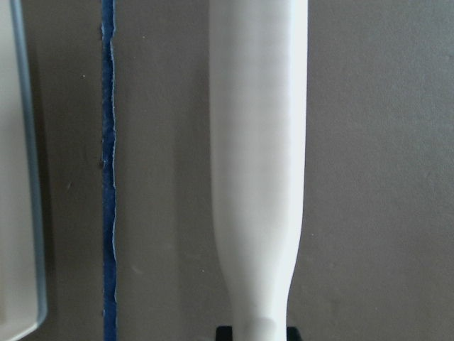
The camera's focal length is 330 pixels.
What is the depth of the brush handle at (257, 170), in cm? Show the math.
Physical size ≈ 3.9 cm
Opposite edges: (211, 170), (303, 170)
Apparent size = 303 - 211 = 92 px
Depth = focal length * physical size / apparent size = 330 * 3.9 / 92 = 14.0 cm
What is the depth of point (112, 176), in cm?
23.6
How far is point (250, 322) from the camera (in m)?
0.13
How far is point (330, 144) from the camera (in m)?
0.23
